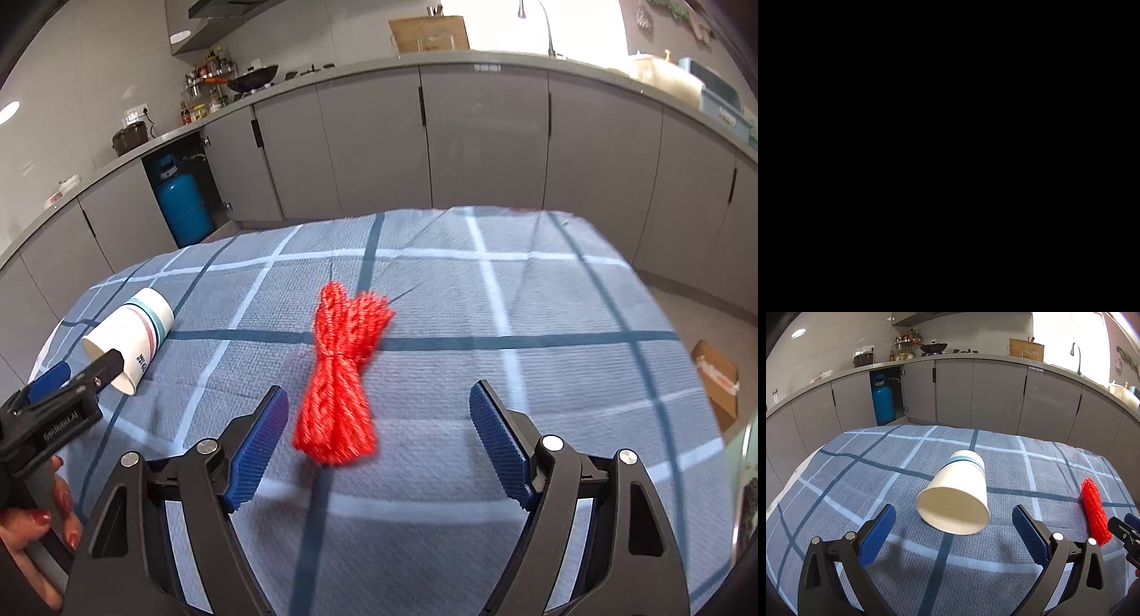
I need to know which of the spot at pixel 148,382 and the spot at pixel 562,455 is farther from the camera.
spot at pixel 148,382
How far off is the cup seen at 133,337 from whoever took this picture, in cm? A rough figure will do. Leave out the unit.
18
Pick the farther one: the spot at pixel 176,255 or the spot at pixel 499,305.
spot at pixel 176,255
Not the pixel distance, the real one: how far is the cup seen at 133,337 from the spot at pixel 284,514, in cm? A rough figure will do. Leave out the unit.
19
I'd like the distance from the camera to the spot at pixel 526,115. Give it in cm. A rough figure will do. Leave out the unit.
68
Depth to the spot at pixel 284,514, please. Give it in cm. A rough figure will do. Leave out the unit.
12
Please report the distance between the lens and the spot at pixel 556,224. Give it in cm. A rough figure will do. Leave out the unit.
28
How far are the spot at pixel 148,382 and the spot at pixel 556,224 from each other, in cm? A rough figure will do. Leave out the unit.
44
